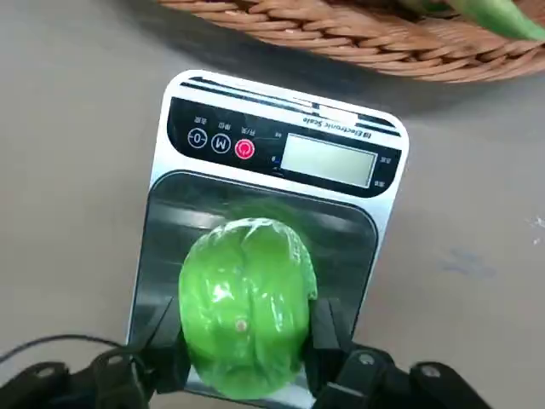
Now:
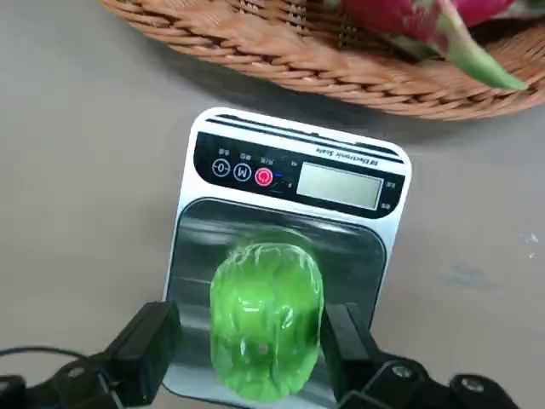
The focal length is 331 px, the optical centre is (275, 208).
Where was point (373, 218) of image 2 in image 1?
[365, 197]
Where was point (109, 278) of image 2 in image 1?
[78, 258]
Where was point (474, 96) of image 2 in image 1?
[484, 54]
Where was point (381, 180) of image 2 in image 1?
[375, 154]
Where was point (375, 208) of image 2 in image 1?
[367, 186]
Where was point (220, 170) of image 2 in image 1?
[197, 141]
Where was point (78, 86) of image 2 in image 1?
[38, 43]
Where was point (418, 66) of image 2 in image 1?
[418, 24]
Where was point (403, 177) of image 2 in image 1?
[399, 152]
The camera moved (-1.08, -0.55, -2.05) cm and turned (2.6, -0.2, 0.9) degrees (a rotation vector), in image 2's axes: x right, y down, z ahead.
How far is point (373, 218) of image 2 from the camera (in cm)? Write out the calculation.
Match in image 1: (365, 197)
Lens distortion: small
With the camera's turn undone = (365, 197) rotated by (-2.6, 0.2, -0.9) degrees = (366, 211)
Shift in x = 366 - 373 = -7 px, too small to triangulate
Depth ~ 21.9 cm
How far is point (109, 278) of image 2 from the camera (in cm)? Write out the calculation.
Match in image 1: (78, 258)
Lens distortion: small
With the camera's turn undone = (78, 258) rotated by (-2.6, 0.2, -0.9) degrees = (79, 276)
Shift in x = 79 - 109 = -30 px
Pixels from centre = 79 - 275 = -196 px
Depth = (focal length * move right - pixels from centre * move ahead) / shift = (331 * (-1.08) - (-196) * (-2.05)) / (-30) = (-357.48 - 401.8) / (-30) = -759.28 / (-30) = 25.3 cm
